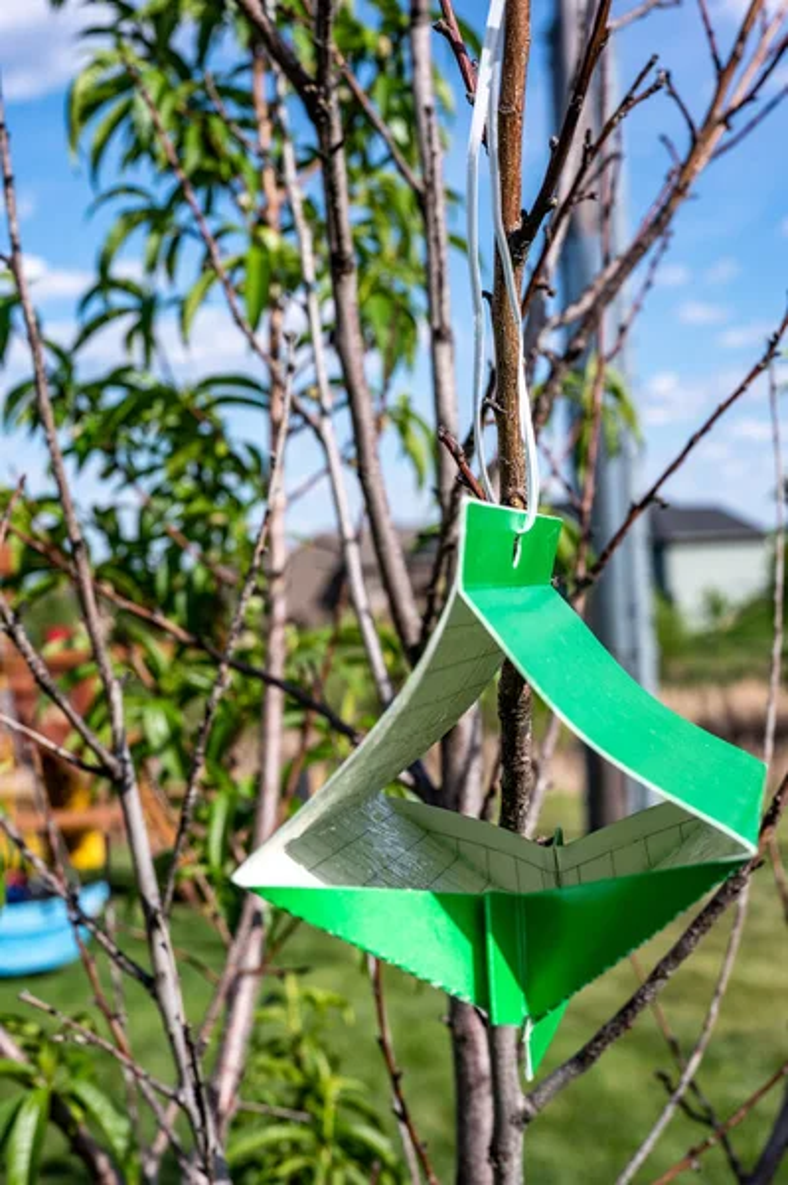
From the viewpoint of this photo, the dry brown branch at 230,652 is 0.876 m away.
